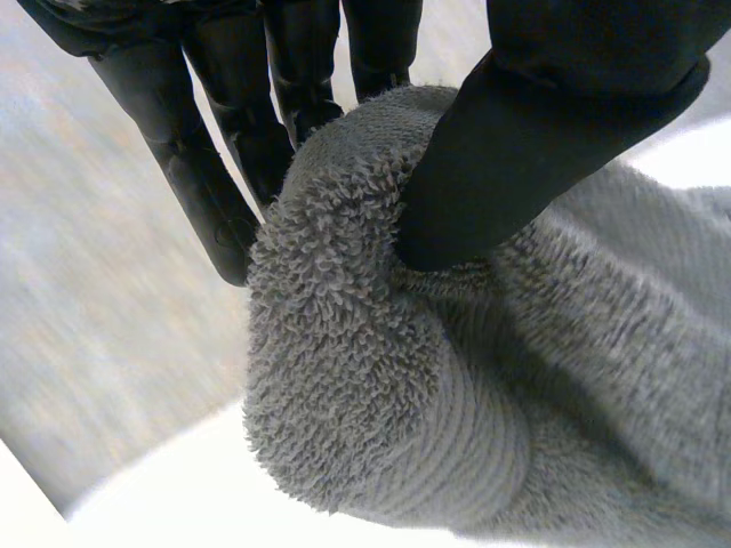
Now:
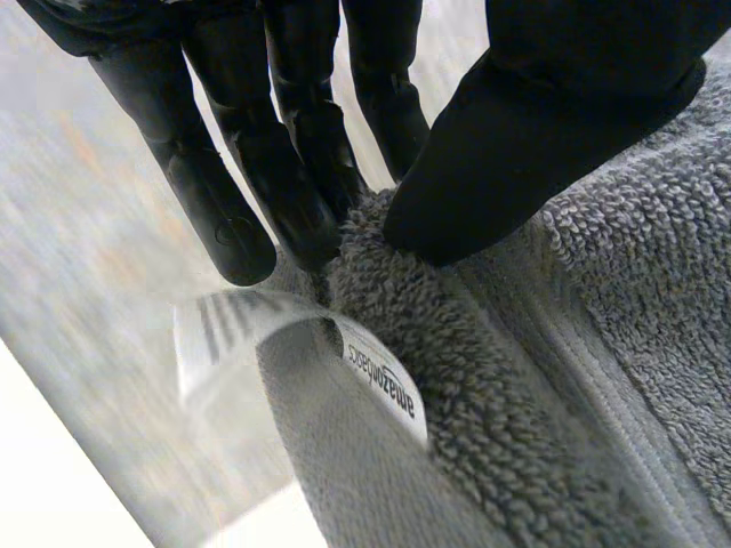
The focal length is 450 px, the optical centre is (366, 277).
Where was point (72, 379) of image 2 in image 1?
out of view
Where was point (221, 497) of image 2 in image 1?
[120, 436]
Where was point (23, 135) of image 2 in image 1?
out of view
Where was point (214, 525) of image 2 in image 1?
[112, 467]
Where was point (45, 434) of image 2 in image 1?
out of view
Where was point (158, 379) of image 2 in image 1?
[49, 303]
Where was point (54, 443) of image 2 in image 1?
out of view
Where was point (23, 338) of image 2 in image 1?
out of view
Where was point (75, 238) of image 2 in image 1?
out of view
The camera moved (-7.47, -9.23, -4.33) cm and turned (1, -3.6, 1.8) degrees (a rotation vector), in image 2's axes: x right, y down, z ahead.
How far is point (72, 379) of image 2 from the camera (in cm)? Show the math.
Match in image 1: out of view, so can't triangulate
Estimated depth ≈ 62.9 cm
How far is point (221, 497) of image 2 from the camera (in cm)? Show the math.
Match in image 1: (120, 436)
Lens distortion: small
With the camera's turn undone = (120, 436) rotated by (-1, 3.6, -1.8) degrees = (159, 447)
Shift in x = 159 - 221 = -62 px
Pixels from centre = 159 - 366 = -207 px
Depth = (focal length × move right - pixels from centre × move ahead) / shift = (450 × (-7.47) - (-207) × (-4.33)) / (-62) = (-3361.5 - 896.31) / (-62) = -4257.81 / (-62) = 68.7 cm
